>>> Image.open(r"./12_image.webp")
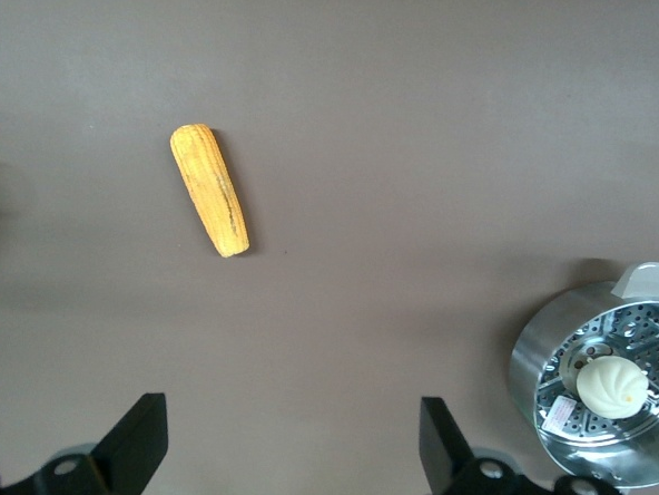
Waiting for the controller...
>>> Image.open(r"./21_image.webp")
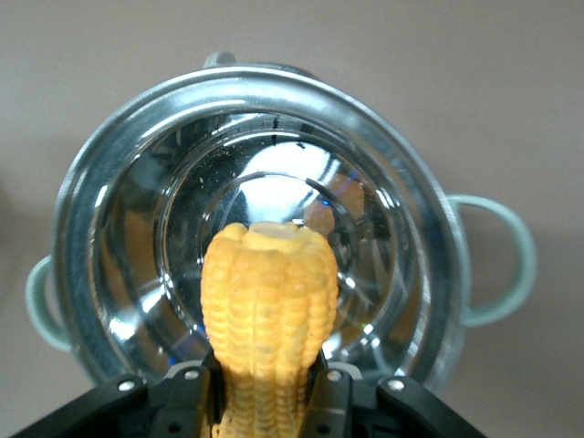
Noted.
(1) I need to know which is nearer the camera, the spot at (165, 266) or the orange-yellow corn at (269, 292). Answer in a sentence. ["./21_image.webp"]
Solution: The orange-yellow corn at (269, 292) is closer.
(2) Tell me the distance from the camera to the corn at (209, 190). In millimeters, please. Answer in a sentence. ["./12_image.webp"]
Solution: The camera is 474 millimetres from the corn at (209, 190).
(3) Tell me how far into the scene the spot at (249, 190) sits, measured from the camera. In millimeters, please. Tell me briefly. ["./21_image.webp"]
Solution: Around 309 millimetres.
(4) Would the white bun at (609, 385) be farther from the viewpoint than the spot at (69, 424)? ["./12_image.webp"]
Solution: No.
